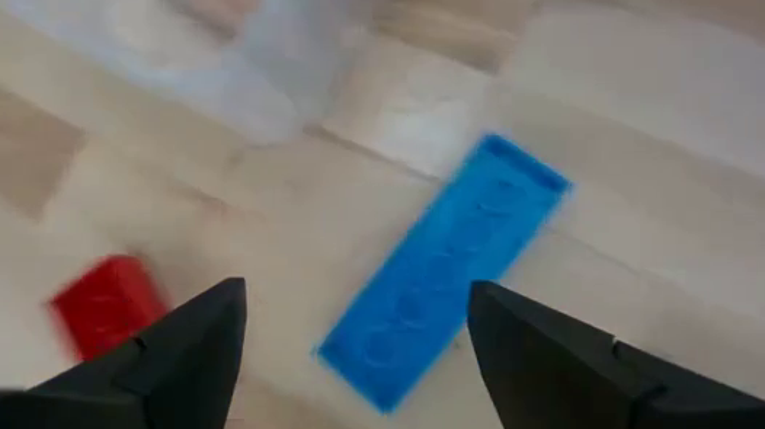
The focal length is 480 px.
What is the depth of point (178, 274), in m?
0.189
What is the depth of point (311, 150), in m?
0.184
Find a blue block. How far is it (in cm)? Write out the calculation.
Position in the image: (399, 325)
Opposite edges: (352, 384), (533, 157)
Apparent span = sqrt((533 - 352)^2 + (384 - 157)^2) = 290 px
Real span ≈ 9.6 cm
Distance = focal length * real span / apparent span = 480 * 9.6 / 290 = 15.9 cm
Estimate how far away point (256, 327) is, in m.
0.179
